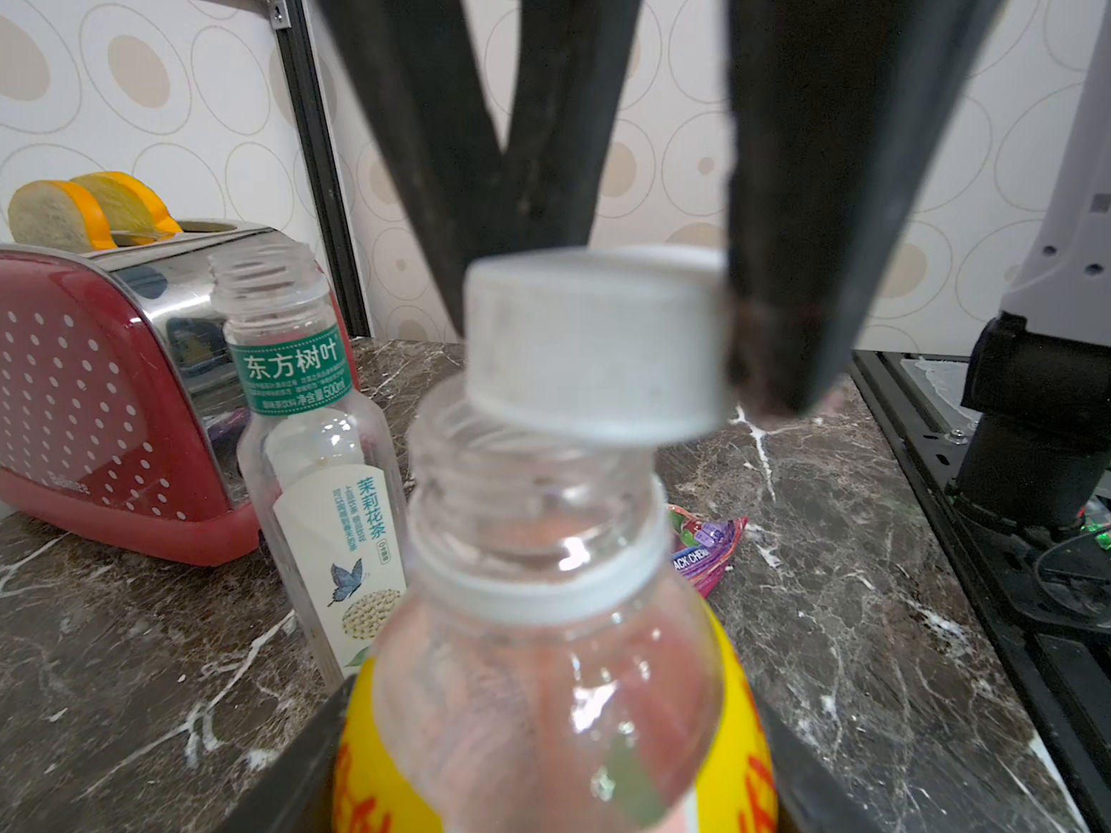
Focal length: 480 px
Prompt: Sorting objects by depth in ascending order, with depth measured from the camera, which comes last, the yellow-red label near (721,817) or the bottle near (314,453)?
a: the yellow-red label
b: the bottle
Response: b: the bottle

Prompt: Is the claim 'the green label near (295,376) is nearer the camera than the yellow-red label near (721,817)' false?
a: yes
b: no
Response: a: yes

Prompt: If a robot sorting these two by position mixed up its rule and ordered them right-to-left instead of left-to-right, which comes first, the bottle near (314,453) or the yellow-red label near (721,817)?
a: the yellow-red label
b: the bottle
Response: a: the yellow-red label

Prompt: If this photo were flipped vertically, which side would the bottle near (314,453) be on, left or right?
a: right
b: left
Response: b: left

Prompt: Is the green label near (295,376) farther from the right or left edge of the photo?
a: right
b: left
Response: a: right

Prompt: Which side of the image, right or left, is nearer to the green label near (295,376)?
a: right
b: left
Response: b: left

